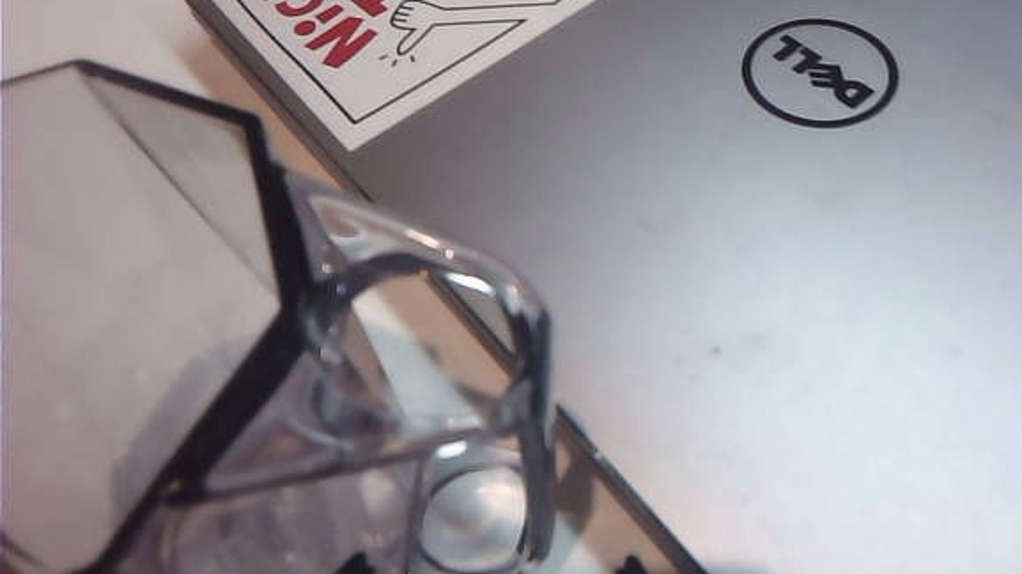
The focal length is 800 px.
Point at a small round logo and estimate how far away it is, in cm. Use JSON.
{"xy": [817, 71], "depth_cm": 21.6}
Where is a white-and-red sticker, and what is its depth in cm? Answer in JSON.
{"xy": [395, 0], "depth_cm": 24.4}
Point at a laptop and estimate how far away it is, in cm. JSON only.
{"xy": [797, 149], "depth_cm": 20.2}
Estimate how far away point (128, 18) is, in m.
0.280
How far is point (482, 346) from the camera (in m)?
0.200
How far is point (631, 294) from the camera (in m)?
0.184
